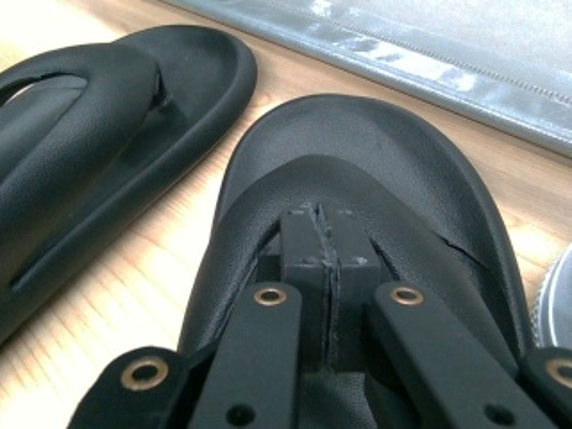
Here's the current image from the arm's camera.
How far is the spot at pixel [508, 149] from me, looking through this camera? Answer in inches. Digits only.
6.9
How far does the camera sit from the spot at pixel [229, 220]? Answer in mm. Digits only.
140
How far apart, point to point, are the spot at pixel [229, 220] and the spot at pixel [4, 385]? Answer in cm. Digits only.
11.9
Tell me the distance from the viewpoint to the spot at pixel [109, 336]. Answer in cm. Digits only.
16.1
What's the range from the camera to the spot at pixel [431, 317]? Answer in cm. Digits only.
6.6
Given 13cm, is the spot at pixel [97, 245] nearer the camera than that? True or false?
false
